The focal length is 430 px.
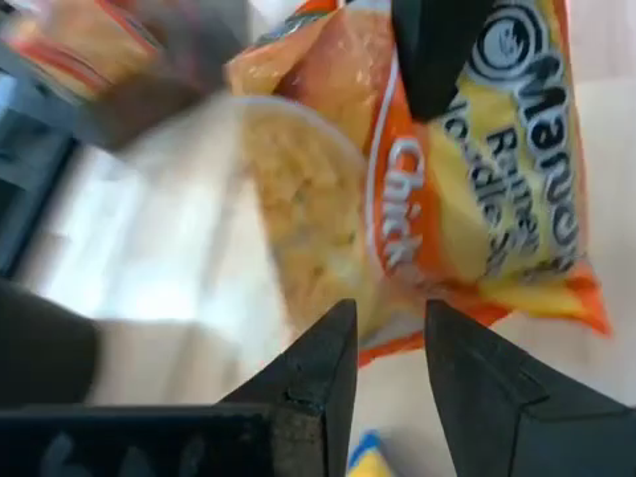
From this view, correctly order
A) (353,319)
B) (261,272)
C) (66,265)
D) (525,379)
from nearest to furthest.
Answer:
(525,379)
(353,319)
(261,272)
(66,265)

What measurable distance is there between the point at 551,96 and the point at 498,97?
1.2 cm

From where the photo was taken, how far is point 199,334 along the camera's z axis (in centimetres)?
27.9

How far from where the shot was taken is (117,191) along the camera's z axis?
39.7cm

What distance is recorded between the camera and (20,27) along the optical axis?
1.063 ft

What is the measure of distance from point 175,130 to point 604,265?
34.5 centimetres

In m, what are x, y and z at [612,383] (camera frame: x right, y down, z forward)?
(0.116, 0.057, 0.158)

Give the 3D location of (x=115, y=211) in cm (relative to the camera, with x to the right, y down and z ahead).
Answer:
(-17.4, -2.3, 38.5)

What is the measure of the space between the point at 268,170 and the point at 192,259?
22.2 centimetres

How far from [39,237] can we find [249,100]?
0.419m

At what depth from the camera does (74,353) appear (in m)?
0.297

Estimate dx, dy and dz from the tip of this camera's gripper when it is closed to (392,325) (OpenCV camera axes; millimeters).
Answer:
(1, 3, 5)

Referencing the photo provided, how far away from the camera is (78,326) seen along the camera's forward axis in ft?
1.021

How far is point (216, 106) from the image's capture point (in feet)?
1.220

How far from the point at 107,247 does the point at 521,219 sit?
34.9 centimetres

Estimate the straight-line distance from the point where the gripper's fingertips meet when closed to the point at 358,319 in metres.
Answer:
0.009

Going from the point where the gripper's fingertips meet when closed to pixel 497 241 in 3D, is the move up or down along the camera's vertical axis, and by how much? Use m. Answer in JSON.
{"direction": "up", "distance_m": 0.019}

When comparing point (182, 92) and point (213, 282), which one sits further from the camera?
point (182, 92)

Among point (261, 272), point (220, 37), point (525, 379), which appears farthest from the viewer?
point (220, 37)

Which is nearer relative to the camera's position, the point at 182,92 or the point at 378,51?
the point at 378,51

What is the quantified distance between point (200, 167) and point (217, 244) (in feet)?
0.258

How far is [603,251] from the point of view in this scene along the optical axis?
178mm

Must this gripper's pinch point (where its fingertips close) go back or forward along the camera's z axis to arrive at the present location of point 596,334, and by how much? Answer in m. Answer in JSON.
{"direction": "forward", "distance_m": 0.059}

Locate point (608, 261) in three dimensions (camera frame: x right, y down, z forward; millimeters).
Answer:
(126, 10, 175)

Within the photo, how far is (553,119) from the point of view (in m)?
0.096

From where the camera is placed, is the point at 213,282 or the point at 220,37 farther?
the point at 220,37

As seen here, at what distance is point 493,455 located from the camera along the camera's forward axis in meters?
0.064
